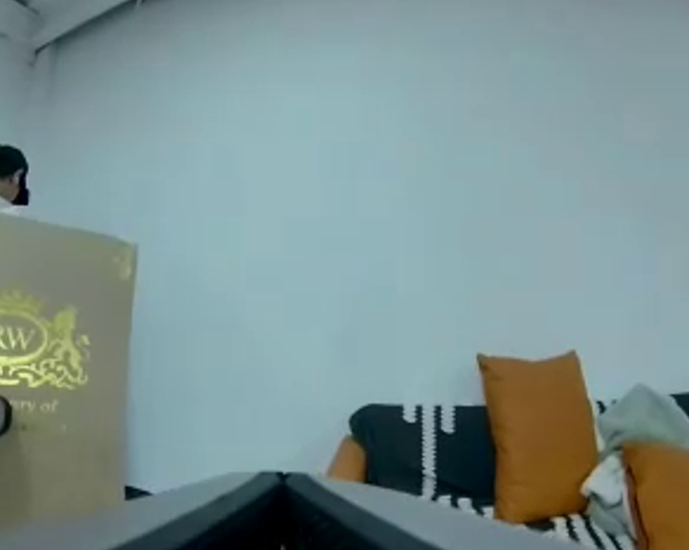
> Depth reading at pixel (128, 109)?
about 1.43 meters
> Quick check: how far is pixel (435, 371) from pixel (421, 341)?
about 0.12 meters
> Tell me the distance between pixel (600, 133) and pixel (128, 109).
about 2.01 meters
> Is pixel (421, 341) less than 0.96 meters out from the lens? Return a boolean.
false
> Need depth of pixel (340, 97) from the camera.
about 1.29 meters
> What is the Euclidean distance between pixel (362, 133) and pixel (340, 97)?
about 0.17 meters
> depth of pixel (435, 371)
about 1.20 meters
